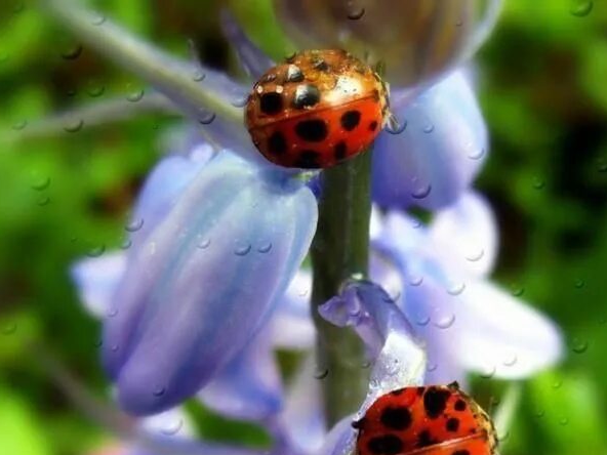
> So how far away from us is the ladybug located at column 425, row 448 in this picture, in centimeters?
About 9.1 cm.
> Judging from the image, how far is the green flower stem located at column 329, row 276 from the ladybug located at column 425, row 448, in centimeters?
Estimated: 1.1 cm.
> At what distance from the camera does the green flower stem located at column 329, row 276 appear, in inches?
I'd say 3.8 in.
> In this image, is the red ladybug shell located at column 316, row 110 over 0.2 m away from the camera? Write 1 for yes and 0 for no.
0
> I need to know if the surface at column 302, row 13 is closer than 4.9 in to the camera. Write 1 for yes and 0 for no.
1
